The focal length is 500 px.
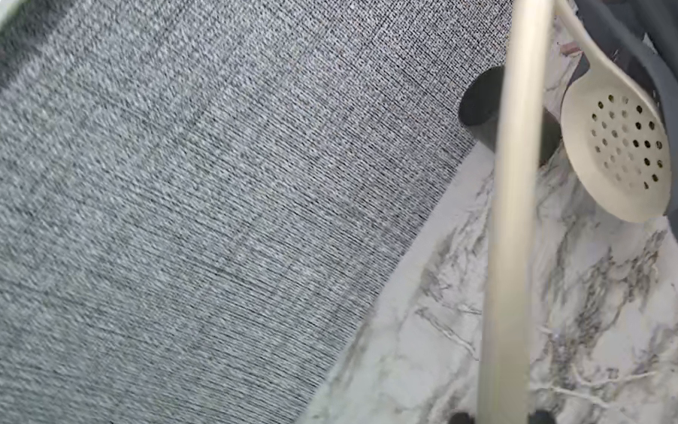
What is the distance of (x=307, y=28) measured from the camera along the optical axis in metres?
0.617

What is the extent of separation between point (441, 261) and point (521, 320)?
1.721 ft

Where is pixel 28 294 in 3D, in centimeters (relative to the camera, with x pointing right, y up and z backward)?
(-29.1, -7.0, -63.1)

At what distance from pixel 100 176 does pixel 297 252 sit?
0.226 metres

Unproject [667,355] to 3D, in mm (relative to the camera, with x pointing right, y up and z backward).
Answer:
(247, -106, -344)

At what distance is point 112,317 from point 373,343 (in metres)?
0.284

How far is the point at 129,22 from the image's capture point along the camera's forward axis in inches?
22.53

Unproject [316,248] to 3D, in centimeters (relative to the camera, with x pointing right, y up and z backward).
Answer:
(-2.0, -4.4, -71.5)

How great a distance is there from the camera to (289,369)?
736 millimetres

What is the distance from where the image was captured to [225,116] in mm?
630

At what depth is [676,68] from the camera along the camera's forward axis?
0.258 metres

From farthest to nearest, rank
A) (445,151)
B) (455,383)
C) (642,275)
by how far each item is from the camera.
(445,151) > (455,383) > (642,275)

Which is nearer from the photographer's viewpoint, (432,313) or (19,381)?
(432,313)

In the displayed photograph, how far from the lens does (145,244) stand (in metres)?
0.654

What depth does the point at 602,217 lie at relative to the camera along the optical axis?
0.438 m

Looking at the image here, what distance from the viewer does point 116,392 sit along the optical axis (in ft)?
2.285

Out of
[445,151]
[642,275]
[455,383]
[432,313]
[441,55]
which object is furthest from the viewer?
[445,151]

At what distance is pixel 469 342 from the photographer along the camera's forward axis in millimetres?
512

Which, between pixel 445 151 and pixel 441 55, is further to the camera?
pixel 445 151

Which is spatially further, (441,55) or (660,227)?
(441,55)

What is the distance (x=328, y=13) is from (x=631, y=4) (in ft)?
1.379

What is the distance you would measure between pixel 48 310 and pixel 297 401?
0.275 meters

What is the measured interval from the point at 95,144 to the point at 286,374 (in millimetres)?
343
